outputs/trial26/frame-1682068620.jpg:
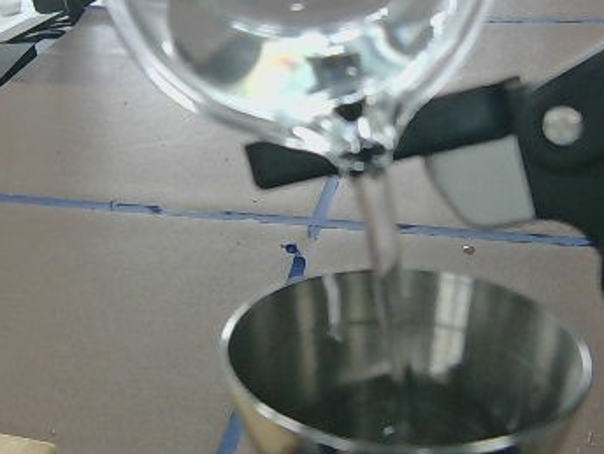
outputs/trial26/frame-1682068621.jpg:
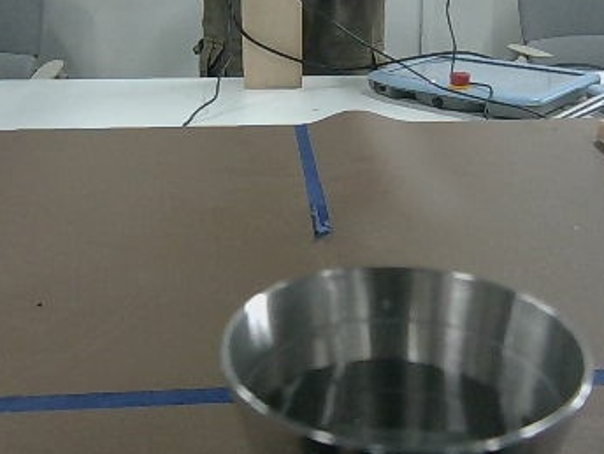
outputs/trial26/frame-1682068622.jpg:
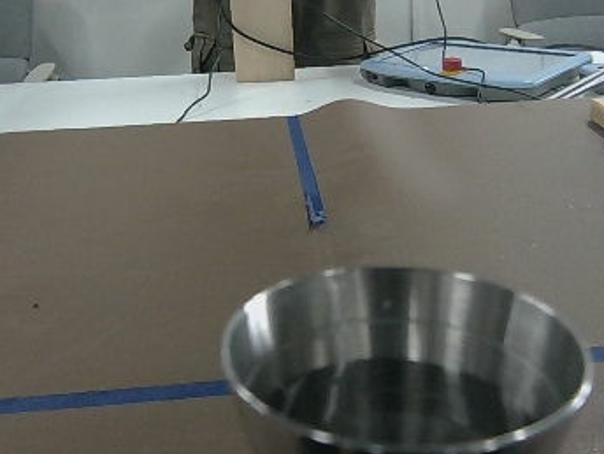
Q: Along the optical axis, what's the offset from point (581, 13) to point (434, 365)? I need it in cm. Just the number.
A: -222.1
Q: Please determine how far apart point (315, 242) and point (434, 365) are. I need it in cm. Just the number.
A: 23.5
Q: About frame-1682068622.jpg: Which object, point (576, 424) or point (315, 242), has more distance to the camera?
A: point (315, 242)
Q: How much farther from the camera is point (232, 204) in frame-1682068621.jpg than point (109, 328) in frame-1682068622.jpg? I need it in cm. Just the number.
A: 14.7
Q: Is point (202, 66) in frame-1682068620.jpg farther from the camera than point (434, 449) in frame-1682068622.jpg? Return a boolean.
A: false
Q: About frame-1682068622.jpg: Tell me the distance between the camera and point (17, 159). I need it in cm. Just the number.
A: 62.4
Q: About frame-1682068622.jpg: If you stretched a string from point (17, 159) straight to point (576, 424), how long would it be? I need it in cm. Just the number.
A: 47.1
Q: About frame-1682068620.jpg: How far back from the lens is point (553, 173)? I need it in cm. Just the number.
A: 10.4
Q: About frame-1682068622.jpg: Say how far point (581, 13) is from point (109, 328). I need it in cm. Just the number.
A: 238.0
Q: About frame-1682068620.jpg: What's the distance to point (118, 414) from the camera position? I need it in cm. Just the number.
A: 49.3
